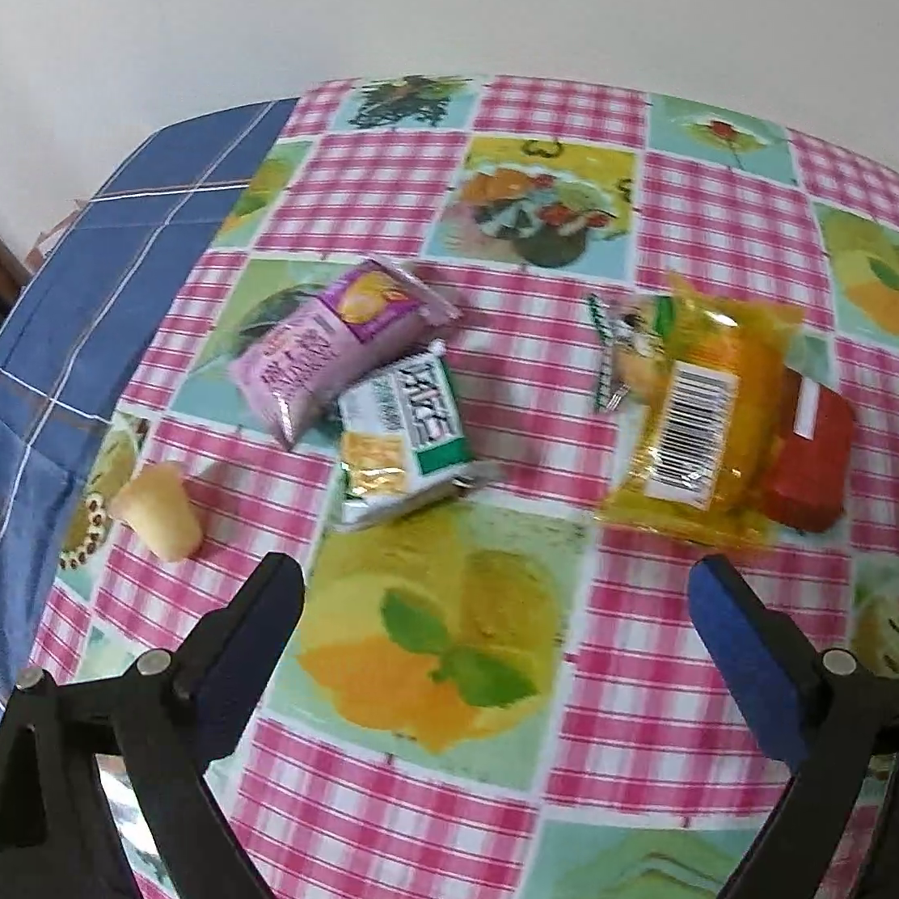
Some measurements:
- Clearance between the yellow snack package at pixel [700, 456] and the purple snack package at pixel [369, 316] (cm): 9.5
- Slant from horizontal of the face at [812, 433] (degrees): 3
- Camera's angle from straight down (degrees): 25
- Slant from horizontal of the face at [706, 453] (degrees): 28
